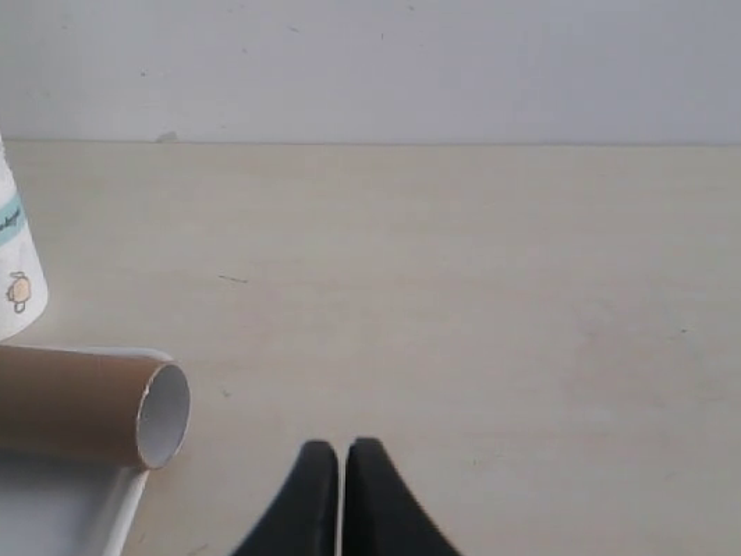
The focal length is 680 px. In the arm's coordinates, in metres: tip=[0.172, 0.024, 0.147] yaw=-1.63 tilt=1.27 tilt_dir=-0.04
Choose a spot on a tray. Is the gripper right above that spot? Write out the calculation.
Tray: at (13, 537)
Where the gripper would land: below the image
Offset right in the image ≈ -0.156 m
Offset up in the image ≈ 0.108 m
Image right, in the arm's axes = (cos(yaw), sin(yaw)) = (cos(-1.63), sin(-1.63)) = (-0.059, -0.998)
Image up, in the arm's axes = (-sin(yaw), cos(yaw)) = (0.998, -0.059)
Move = offset right · image right + offset up · image up = -0.156 · (-0.059, -0.998) + 0.108 · (0.998, -0.059) = (0.117, 0.149) m
Goal = tip + move = (0.172, 0.024) + (0.117, 0.149) = (0.289, 0.173) m
Distance to move = √(0.117² + 0.149²) = 0.189 m
Lined up (within 0.02 m)? 0.189 ≥ 0.02, so no
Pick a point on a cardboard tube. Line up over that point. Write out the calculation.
Cardboard tube: at (116, 410)
Where the gripper would land: below the image
Offset right in the image ≈ -0.102 m
Offset up in the image ≈ 0.132 m
Image right, in the arm's axes = (cos(yaw), sin(yaw)) = (cos(-1.63), sin(-1.63)) = (-0.059, -0.998)
Image up, in the arm's axes = (-sin(yaw), cos(yaw)) = (0.998, -0.059)
Move = offset right · image right + offset up · image up = -0.102 · (-0.059, -0.998) + 0.132 · (0.998, -0.059) = (0.138, 0.094) m
Goal = tip + move = (0.172, 0.024) + (0.138, 0.094) = (0.310, 0.118) m
Distance to move = √(0.138² + 0.094²) = 0.167 m
Lined up to begin with (within 0.02 m)? 0.167 ≥ 0.02, so no
